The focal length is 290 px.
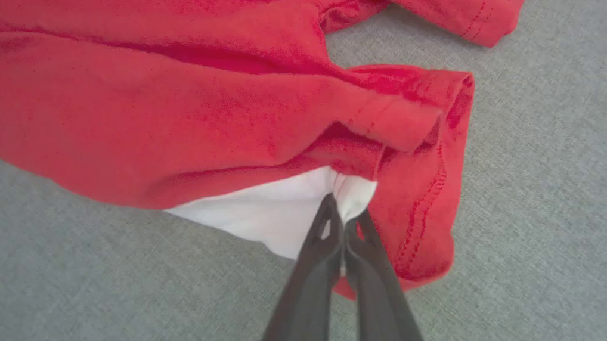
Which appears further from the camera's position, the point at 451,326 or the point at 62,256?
the point at 62,256

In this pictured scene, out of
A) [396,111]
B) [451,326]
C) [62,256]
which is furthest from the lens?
[62,256]

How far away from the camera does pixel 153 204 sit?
13.4cm

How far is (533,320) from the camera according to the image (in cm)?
12.1

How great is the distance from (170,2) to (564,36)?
8.25 inches

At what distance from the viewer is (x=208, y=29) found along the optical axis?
13.0 cm

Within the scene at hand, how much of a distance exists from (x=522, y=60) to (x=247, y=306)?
188 millimetres

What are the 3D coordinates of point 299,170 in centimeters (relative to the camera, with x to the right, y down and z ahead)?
(-0.1, 0.0, 12.0)

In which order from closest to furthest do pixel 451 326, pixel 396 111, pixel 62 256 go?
pixel 396 111
pixel 451 326
pixel 62 256

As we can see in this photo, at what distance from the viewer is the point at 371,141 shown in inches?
4.33

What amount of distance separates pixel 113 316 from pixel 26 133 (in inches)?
3.69

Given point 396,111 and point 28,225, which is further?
point 28,225

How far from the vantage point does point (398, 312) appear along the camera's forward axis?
0.197 ft

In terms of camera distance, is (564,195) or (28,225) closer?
(564,195)

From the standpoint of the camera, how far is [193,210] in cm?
13.5

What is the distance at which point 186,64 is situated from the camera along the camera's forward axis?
129mm

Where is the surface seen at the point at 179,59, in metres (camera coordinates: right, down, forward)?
(-0.056, -0.051, 0.140)

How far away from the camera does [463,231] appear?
131 mm

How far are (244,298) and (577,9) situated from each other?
0.245 meters

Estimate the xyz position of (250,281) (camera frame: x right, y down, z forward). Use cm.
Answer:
(-2.4, 5.1, 13.7)

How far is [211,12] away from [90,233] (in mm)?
120

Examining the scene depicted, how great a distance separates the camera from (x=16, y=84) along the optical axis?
0.143 metres

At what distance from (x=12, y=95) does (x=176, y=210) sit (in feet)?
0.309
